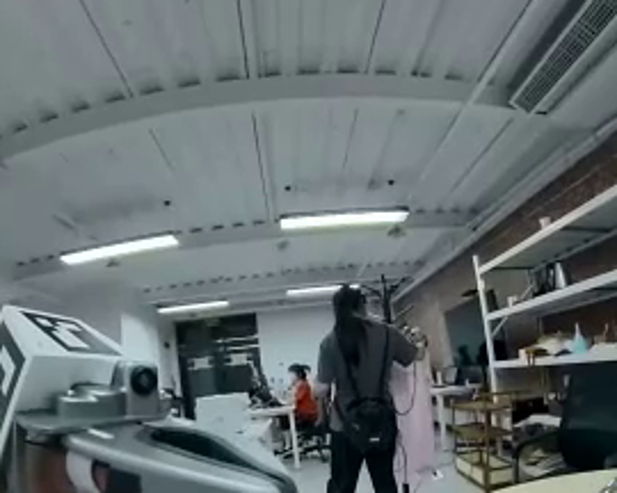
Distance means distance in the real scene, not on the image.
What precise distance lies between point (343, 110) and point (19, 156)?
2175mm

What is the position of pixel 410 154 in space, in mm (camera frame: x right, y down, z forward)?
(867, -828, 3065)

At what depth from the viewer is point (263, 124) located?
8.394 ft

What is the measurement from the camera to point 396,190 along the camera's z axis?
3614mm

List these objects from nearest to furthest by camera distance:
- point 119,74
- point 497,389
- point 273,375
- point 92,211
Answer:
point 119,74
point 497,389
point 92,211
point 273,375

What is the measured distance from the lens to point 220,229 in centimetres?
391.1

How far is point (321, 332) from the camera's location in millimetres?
4575

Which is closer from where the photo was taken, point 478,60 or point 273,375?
point 478,60

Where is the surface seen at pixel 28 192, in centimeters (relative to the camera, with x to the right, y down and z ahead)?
(-235.8, -61.5, 262.0)

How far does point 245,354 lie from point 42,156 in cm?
344.2

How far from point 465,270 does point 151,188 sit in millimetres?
3570

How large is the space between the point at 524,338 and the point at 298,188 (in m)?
2.553

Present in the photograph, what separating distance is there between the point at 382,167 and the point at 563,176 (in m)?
1.537

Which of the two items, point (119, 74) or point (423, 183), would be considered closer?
point (119, 74)

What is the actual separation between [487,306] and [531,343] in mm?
588

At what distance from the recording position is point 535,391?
250.2cm

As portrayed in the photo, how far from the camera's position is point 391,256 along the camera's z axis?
505.3 centimetres

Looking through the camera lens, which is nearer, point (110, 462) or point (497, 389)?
point (110, 462)

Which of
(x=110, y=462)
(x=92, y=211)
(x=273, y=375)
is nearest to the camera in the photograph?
(x=110, y=462)

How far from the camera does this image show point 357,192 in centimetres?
361.0

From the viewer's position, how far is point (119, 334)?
4.365 meters

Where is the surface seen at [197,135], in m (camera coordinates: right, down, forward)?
(-0.789, -0.828, 2.555)

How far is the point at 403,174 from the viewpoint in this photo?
3.346 metres
